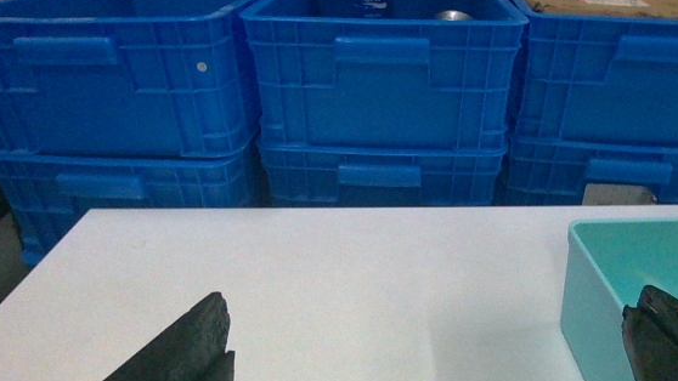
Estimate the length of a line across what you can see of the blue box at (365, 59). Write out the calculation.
Actual span ≈ 28.9 cm
Opposite edges: (255, 59), (513, 59)
Span in the image = 513 − 255 = 258 px
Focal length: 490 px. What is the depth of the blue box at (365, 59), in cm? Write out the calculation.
Depth = focal length × actual span ÷ span in the image = 490 × 28.9 ÷ 258 = 54.9 cm
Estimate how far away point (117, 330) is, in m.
0.423
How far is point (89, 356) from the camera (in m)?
0.398
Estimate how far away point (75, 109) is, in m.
0.545
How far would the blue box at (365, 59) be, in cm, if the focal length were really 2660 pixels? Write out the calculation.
Depth = focal length × actual span ÷ span in the image = 2660 × 28.9 ÷ 258 = 298.0 cm
